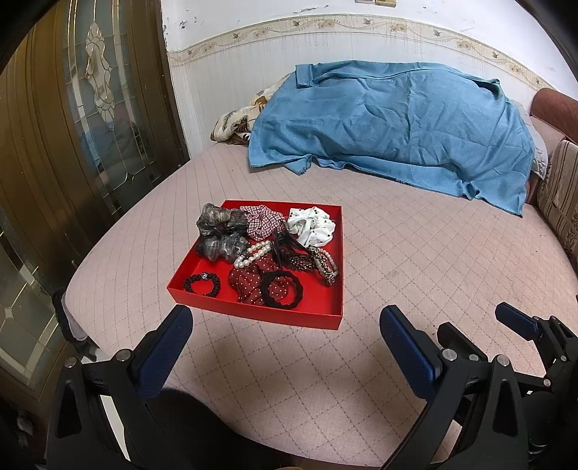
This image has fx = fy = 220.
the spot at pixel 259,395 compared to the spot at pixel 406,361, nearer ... The spot at pixel 406,361.
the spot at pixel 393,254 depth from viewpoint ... 14 inches.
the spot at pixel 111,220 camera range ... 30 inches.
